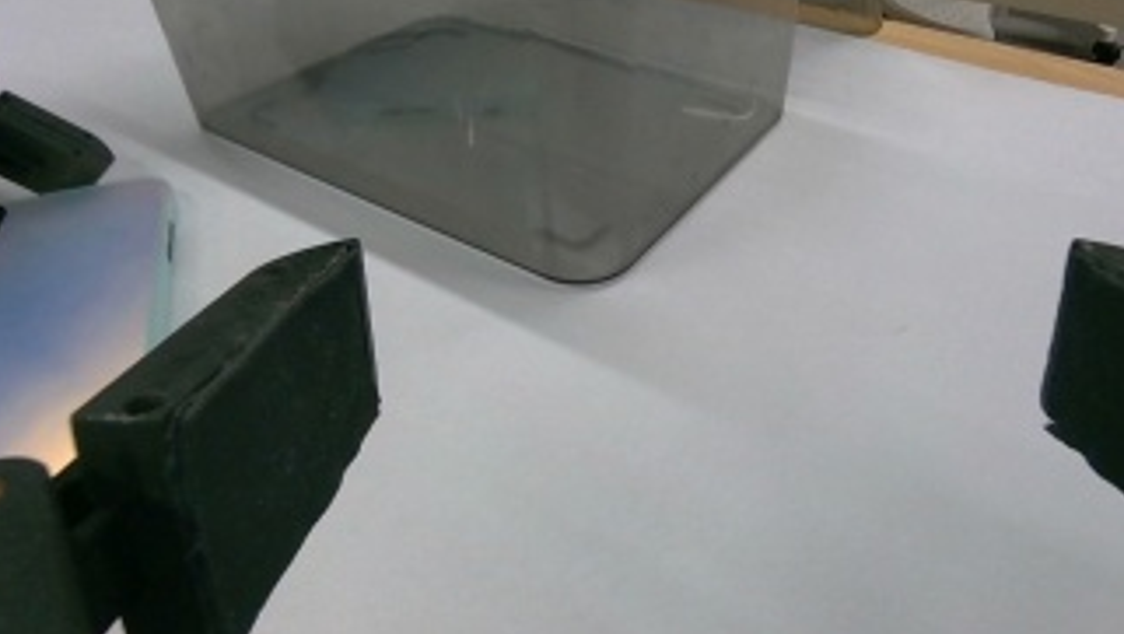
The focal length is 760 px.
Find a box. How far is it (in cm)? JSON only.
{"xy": [477, 22], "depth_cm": 20.7}
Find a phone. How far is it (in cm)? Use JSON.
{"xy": [36, 285], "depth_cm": 22.9}
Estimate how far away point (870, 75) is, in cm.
38.5
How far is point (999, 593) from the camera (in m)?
0.17
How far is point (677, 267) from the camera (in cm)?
25.8
